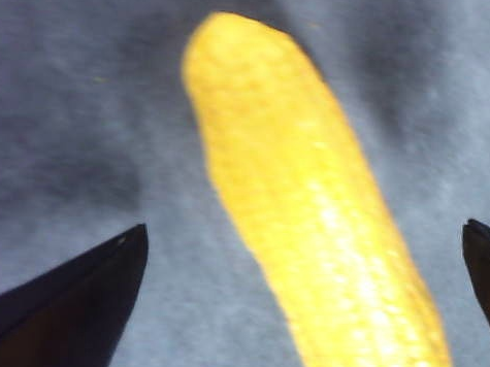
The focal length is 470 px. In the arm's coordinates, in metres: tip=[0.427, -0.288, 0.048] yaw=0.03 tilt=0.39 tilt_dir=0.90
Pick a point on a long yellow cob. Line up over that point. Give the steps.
Long yellow cob: pixel (309, 225)
Where the gripper would land: (306, 237)
Offset right in the picture ≈ -0.001 m
Offset up in the picture ≈ 0.005 m
Picture right, in the arm's axes = (cos(yaw), sin(yaw)) = (cos(0.03), sin(0.03)) = (1.000, 0.030)
Picture up, in the arm's axes = (-sin(yaw), cos(yaw)) = (-0.030, 1.000)
Move = offset right × picture right + offset up × picture up = -0.001 × (1.000, 0.030) + 0.005 × (-0.030, 1.000) = (-0.001, 0.005) m
Goal = tip + move = (0.427, -0.288) + (-0.001, 0.005) = (0.426, -0.283) m
Length of the move = √((-0.001)² + 0.005²) = 0.005 m
Lined up before the move (within 0.02 m)? 0.005 < 0.02, so yes
